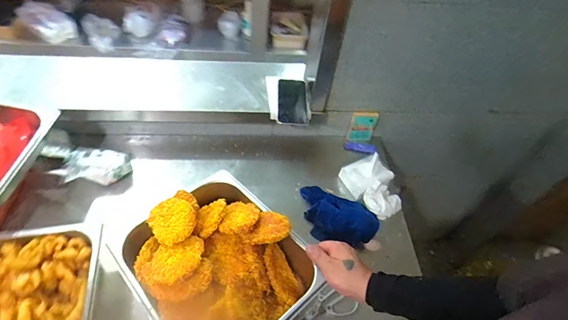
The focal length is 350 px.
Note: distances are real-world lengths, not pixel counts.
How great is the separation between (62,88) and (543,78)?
1.287 m

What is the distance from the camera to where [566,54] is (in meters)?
0.883

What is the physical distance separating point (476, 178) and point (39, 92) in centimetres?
140.6

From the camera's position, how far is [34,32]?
2.180m

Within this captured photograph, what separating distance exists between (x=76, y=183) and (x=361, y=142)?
2.431 feet

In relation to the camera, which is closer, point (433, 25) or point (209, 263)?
point (209, 263)

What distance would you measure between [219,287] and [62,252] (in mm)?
315

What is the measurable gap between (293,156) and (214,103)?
0.260 meters

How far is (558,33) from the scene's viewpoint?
85.6 centimetres

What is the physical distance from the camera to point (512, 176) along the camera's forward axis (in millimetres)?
1226

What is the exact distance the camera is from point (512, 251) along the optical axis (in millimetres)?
1531

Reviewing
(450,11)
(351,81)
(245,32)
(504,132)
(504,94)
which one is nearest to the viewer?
(450,11)

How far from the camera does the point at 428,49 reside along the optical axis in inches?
31.85

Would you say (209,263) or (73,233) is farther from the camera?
(73,233)

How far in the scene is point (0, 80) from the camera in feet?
2.908

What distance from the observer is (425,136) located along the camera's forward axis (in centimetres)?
106.5

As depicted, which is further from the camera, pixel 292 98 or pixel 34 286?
pixel 292 98

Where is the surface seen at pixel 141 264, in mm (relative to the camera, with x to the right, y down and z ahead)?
(-237, 173, 575)

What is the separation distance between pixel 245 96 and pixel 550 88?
845 millimetres

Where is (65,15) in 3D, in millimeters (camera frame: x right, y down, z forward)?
(-1451, -962, 2303)

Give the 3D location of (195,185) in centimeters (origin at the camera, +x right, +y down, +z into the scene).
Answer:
(-22.3, 6.5, 87.1)

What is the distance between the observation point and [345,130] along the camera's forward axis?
0.977 metres

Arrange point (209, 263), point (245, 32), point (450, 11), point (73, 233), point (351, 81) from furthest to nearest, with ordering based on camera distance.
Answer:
point (245, 32) > point (351, 81) > point (450, 11) > point (73, 233) > point (209, 263)
